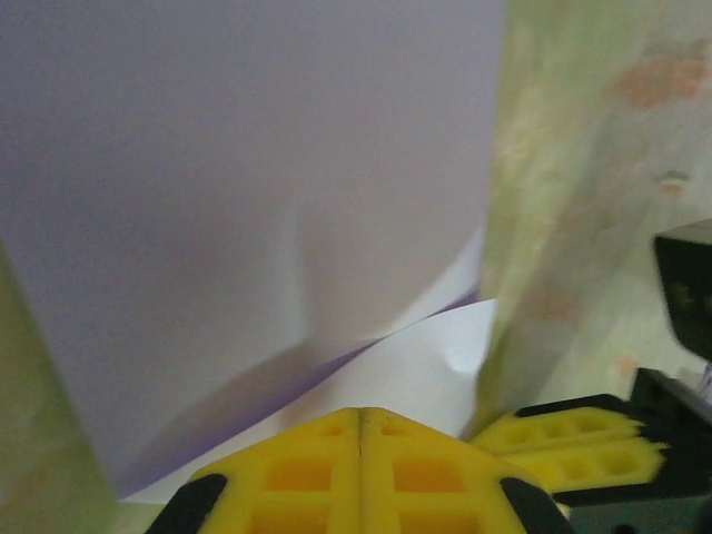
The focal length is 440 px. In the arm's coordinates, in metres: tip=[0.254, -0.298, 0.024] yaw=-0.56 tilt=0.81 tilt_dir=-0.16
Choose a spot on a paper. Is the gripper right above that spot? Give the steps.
Paper: at (243, 184)
Where the gripper would land: (330, 385)
Gap right in the picture ≈ -0.020 m
Gap up in the picture ≈ 0.047 m
Picture right, in the arm's axes = (cos(yaw), sin(yaw)) = (cos(-0.56), sin(-0.56)) = (0.847, -0.531)
Picture up, in the arm's axes = (-sin(yaw), cos(yaw)) = (0.531, 0.847)
Move = gap right × picture right + gap up × picture up = -0.020 × (0.847, -0.531) + 0.047 × (0.531, 0.847) = (0.008, 0.050) m
Target = tip + move = (0.254, -0.298) + (0.008, 0.050) = (0.262, -0.248) m
Distance to move = √(0.008² + 0.050²) = 0.051 m
Lined up (within 0.02 m)? 0.051 ≥ 0.02, so no
